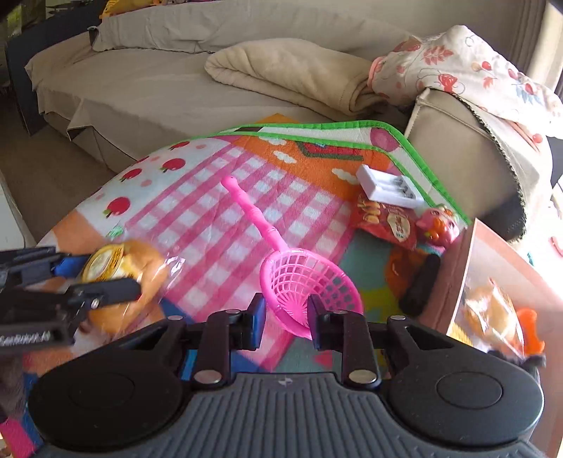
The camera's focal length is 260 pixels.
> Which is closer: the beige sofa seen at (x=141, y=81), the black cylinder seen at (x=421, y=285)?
black cylinder
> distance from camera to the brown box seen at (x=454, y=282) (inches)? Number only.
6.6
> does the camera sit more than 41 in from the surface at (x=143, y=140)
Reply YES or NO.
NO.
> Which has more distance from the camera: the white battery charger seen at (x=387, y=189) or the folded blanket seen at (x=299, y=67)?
folded blanket
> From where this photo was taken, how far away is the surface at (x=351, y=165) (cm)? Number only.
33.7
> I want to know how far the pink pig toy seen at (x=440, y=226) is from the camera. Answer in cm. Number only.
24.2
